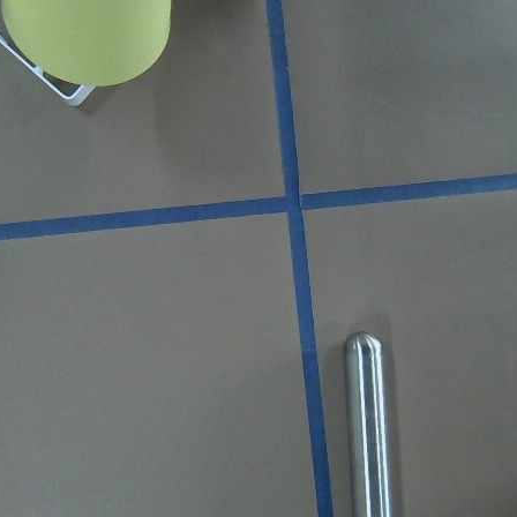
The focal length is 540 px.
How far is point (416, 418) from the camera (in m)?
0.341
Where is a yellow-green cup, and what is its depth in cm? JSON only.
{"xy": [97, 43], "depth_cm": 22.4}
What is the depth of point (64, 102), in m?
0.324
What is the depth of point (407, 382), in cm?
34.0
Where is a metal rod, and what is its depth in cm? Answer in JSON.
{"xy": [372, 512], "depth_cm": 33.0}
